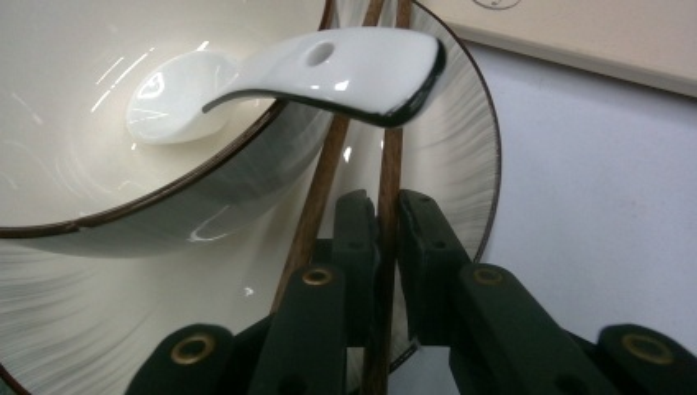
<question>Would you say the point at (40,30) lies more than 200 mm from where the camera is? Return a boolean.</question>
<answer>false</answer>
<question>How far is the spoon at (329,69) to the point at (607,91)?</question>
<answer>Looks like 151 mm.</answer>
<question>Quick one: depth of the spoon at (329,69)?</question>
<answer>The depth is 58 mm.</answer>
